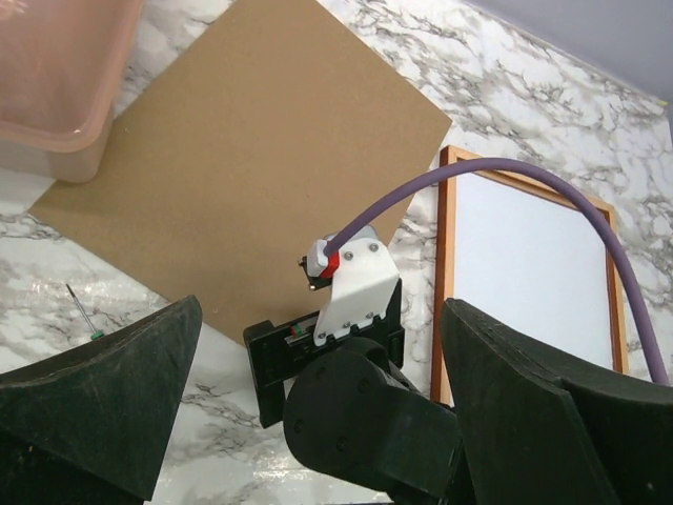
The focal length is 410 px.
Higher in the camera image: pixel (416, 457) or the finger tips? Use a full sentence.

In the camera image, the finger tips appear higher than pixel (416, 457).

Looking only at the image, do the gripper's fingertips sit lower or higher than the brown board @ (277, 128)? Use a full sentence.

In the image, the gripper's fingertips appear lower than the brown board @ (277, 128).

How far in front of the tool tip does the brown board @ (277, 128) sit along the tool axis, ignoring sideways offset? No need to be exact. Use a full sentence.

Measured along the approach axis, the fingertips are short of the brown board @ (277, 128) by 328 millimetres.

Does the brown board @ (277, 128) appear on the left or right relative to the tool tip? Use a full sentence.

The side of the gripper that the brown board @ (277, 128) is on is the left.

